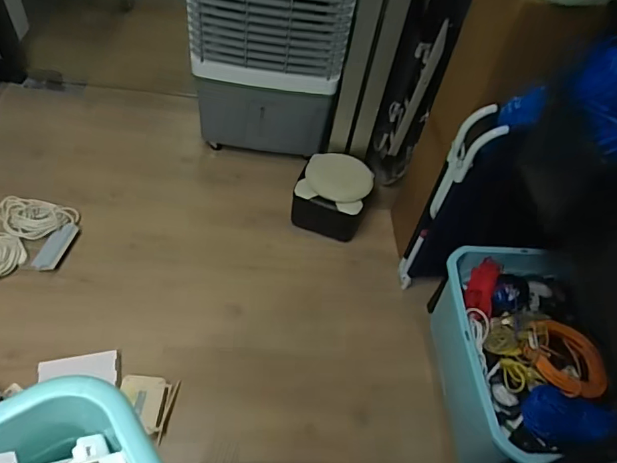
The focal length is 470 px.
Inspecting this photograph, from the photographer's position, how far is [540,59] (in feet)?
3.807

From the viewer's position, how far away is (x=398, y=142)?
183.9 centimetres

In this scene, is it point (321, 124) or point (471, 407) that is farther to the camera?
point (321, 124)

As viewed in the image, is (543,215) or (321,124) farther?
(321,124)

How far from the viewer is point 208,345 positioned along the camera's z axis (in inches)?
58.20

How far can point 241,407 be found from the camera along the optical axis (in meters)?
1.431

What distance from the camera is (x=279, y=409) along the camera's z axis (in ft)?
4.801

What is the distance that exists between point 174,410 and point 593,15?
1466 mm

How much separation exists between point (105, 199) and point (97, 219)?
129 millimetres

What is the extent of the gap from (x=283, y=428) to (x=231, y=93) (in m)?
1.219

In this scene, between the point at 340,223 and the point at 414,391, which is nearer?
the point at 414,391

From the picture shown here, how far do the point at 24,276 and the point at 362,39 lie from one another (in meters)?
1.428

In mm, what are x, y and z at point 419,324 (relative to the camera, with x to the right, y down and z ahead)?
(390, 326, 1647)

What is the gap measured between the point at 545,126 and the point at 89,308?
1445 millimetres

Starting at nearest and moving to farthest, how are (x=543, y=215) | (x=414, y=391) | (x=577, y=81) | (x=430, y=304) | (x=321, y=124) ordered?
1. (x=577, y=81)
2. (x=543, y=215)
3. (x=414, y=391)
4. (x=430, y=304)
5. (x=321, y=124)

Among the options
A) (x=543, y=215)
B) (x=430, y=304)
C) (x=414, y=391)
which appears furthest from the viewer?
(x=430, y=304)

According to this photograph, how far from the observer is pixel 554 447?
3.727 feet

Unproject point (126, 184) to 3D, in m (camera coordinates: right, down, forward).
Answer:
(-0.760, -0.196, 1.923)

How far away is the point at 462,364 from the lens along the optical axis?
1.267 meters

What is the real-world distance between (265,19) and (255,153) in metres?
0.636

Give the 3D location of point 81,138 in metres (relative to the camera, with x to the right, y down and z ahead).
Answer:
(-1.016, -0.415, 2.069)

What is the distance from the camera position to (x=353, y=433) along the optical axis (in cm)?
151.1

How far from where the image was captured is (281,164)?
6.733 feet
